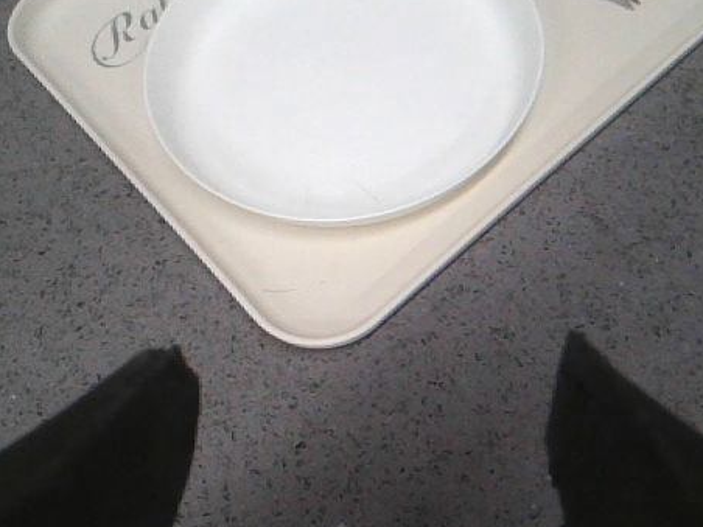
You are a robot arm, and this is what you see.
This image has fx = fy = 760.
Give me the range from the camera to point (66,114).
378 millimeters.

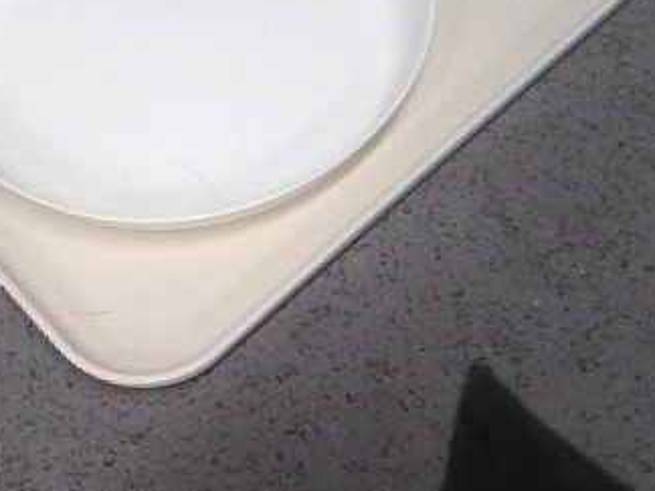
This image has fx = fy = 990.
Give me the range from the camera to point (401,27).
356 millimeters.

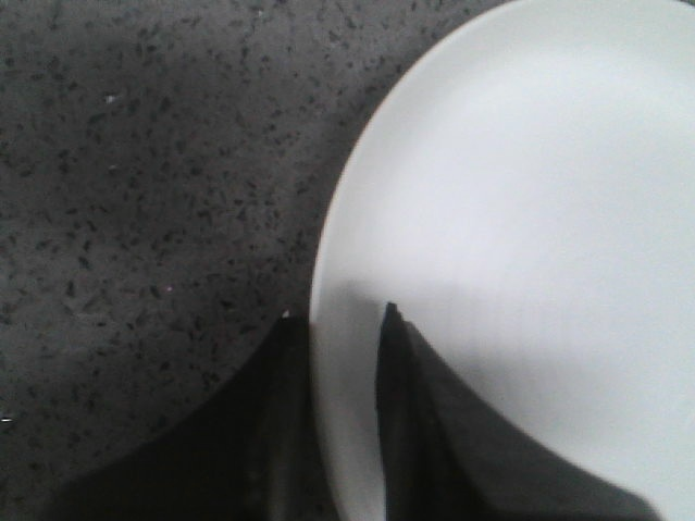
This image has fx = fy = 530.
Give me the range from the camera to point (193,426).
77 millimeters.

